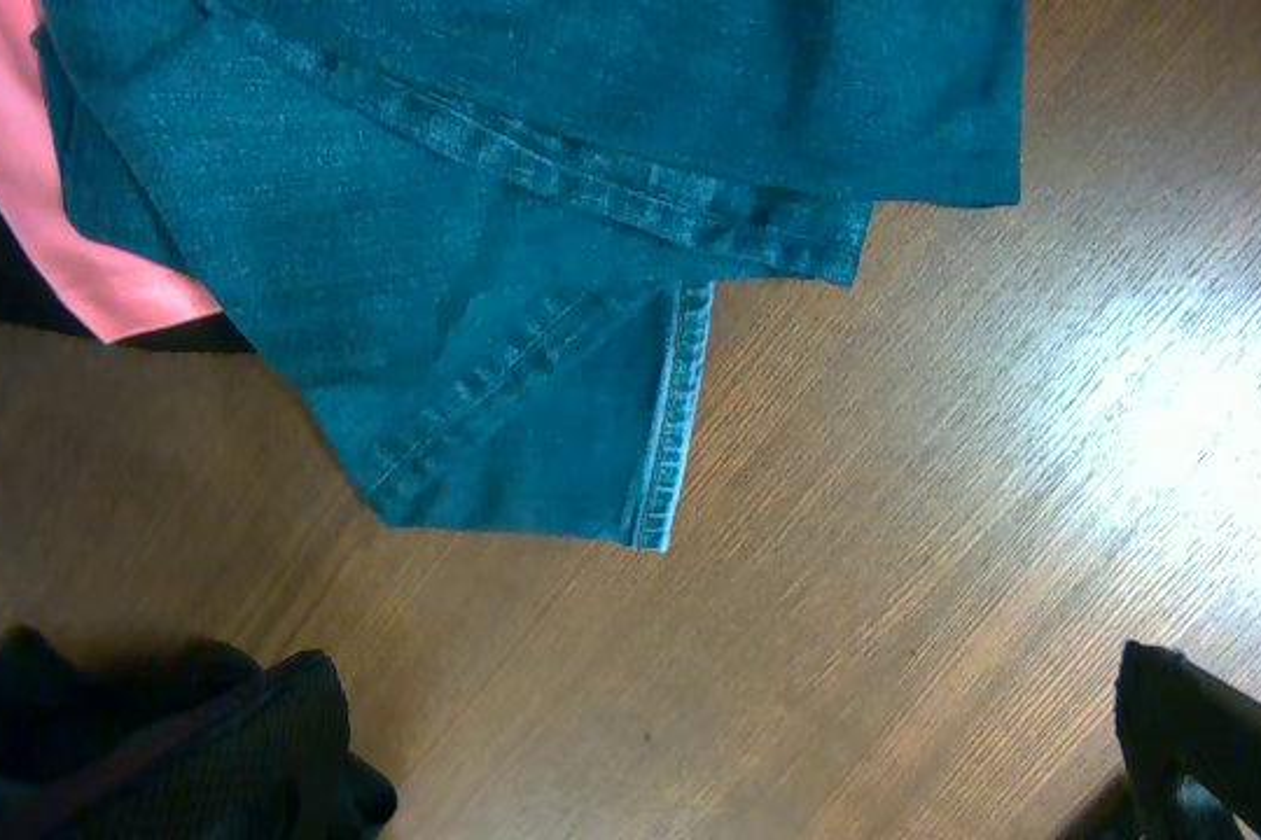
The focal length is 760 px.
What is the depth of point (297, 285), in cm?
21.9
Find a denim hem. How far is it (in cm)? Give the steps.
Location: (669, 453)
Opposite edges: (648, 550), (701, 285)
Apparent size = √((701 - 648)² + (550 - 285)²) = 270 px
True size ≈ 10.3 cm
Distance from the camera = focal length · true size / apparent size = 760 · 10.3 / 270 = 29.0 cm
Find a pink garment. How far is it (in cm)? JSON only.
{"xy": [122, 292], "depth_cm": 23.5}
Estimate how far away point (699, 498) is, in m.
0.299
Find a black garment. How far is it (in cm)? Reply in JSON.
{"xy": [8, 292], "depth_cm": 23.7}
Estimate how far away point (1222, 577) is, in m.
0.304
